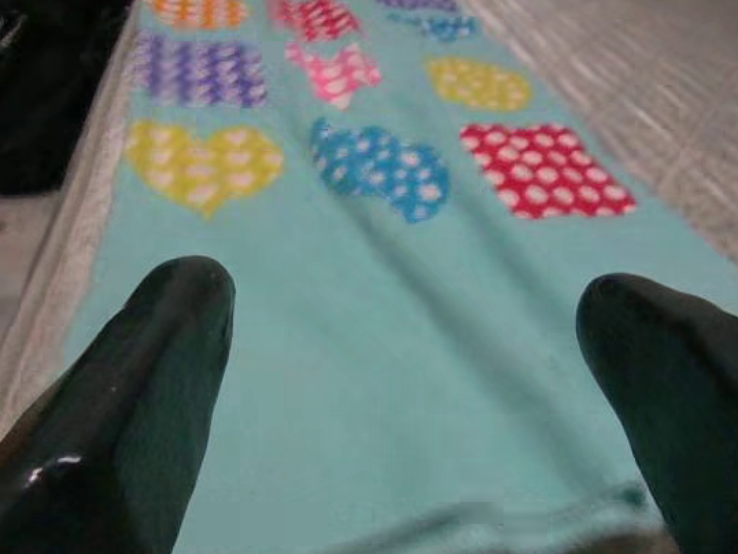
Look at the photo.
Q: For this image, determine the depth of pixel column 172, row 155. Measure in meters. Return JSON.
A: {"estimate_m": 0.419}
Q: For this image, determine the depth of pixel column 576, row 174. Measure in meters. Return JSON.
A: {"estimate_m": 0.500}
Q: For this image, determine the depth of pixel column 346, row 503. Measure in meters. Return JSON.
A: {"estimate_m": 0.244}
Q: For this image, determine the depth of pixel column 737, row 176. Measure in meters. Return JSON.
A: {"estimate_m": 0.564}
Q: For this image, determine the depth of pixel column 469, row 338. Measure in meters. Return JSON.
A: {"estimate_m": 0.326}
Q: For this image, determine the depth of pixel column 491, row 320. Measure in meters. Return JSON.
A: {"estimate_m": 0.340}
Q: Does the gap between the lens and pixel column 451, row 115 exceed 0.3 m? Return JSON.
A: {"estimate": true}
